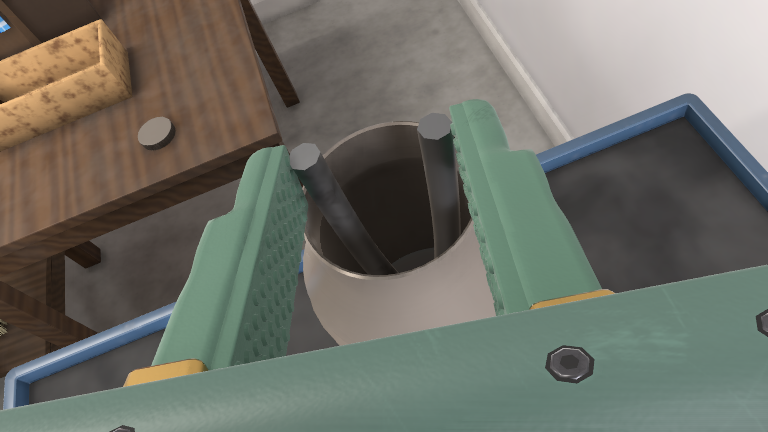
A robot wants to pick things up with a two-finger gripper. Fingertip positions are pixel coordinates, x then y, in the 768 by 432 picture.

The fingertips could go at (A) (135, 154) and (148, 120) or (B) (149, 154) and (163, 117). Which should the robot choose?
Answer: B

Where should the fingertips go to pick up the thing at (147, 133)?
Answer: [[138, 150], [178, 120]]

